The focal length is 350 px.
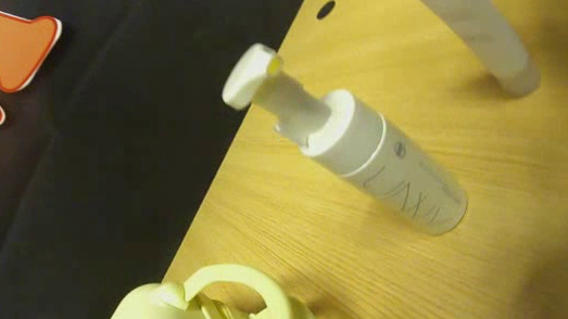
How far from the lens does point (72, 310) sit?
49.9 cm

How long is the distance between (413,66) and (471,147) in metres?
0.159

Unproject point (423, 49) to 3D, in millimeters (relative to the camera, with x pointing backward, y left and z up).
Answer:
(-390, -179, 155)

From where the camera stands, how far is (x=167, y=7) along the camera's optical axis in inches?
19.45

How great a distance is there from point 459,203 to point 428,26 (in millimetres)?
273

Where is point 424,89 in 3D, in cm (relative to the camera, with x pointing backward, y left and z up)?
(-36.5, -16.1, 9.1)

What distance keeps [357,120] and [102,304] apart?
0.618 meters

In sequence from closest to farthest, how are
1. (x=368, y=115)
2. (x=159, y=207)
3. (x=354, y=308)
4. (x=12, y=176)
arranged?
(x=368, y=115) < (x=354, y=308) < (x=12, y=176) < (x=159, y=207)

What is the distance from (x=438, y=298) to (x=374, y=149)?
0.150 m

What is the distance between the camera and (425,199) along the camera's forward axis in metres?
0.233

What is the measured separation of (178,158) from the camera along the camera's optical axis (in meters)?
0.597

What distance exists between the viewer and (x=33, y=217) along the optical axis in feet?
1.455

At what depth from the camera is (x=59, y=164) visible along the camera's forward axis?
46.5 centimetres

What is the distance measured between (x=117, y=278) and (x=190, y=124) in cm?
35.7

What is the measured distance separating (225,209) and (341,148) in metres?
0.475

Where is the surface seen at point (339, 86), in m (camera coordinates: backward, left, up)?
(-0.519, -0.088, 0.127)

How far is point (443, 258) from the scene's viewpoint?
254mm

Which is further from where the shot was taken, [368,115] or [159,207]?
[159,207]

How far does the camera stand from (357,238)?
34.7cm

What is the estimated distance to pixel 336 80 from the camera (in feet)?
1.761

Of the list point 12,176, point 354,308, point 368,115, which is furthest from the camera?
point 12,176

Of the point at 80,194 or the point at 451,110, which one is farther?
the point at 80,194
